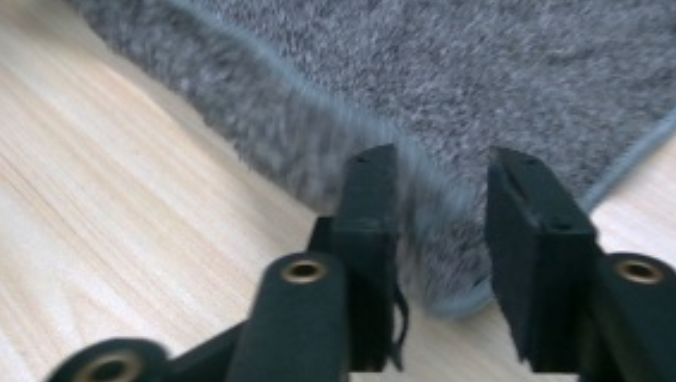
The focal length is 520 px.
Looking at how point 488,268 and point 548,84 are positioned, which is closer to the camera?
point 488,268

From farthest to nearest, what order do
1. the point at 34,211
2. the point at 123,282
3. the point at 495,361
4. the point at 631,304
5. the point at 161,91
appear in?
the point at 161,91, the point at 34,211, the point at 123,282, the point at 495,361, the point at 631,304

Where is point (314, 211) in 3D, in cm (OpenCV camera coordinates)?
(-0.8, 0.7, 18.8)

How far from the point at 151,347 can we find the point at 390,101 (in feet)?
0.53

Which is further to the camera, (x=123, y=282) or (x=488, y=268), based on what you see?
(x=123, y=282)

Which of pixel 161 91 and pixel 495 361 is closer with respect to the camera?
pixel 495 361

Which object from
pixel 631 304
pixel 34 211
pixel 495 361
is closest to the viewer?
pixel 631 304

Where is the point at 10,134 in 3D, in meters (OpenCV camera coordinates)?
(-0.143, -0.025, 0.244)

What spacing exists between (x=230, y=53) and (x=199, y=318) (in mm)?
111

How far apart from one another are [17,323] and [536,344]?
0.606ft

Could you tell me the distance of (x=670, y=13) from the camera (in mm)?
214

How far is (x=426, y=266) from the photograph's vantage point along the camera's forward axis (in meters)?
0.17

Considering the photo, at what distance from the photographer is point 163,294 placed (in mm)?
191

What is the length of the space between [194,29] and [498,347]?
185 millimetres

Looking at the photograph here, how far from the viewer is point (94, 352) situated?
0.215 ft

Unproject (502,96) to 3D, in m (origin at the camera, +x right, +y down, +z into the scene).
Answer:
(0.068, -0.039, 0.204)

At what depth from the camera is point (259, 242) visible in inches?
7.65

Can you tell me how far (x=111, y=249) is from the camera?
20.4 centimetres

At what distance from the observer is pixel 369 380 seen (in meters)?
0.16

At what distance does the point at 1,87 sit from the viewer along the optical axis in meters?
0.26

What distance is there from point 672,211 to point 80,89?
0.26 metres

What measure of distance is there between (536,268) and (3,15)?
0.32 meters

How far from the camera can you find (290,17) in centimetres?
24.7
